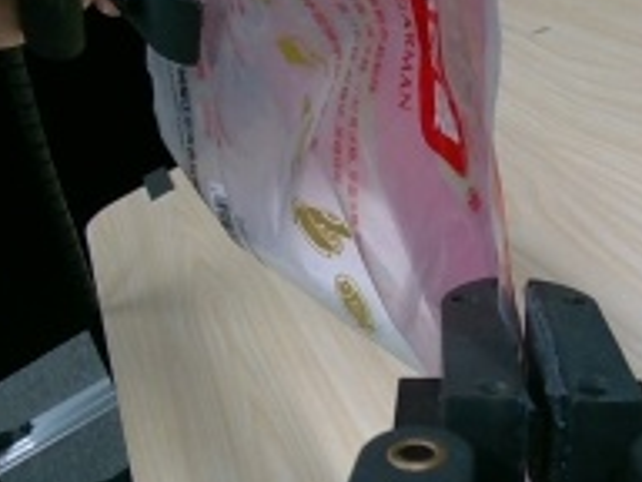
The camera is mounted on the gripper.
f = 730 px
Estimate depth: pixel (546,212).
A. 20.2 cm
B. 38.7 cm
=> B.
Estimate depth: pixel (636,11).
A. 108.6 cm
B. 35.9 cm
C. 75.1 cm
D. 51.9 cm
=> D.
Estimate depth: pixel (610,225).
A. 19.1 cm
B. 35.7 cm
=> B.
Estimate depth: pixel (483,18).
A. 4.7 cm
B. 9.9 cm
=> B.
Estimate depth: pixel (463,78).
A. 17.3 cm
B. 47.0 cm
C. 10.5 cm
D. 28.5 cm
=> C.
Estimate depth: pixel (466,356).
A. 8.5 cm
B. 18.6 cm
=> A.
